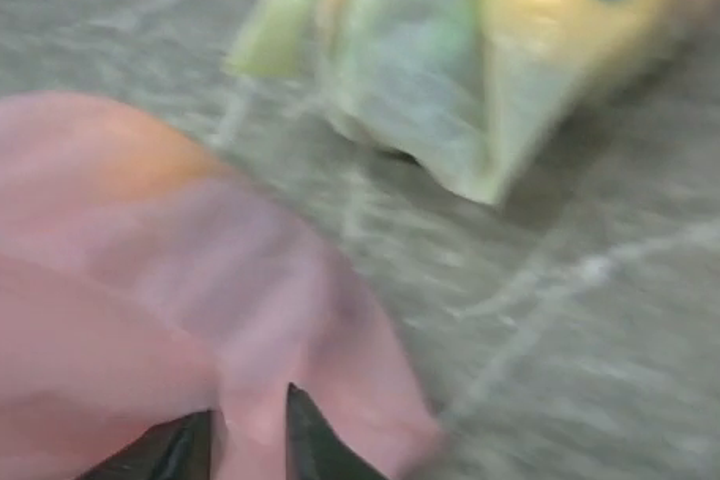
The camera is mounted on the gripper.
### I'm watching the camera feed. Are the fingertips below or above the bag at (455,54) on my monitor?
below

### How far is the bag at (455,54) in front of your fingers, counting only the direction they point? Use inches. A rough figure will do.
9

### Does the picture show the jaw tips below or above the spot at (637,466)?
above

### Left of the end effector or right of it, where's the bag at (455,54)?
right

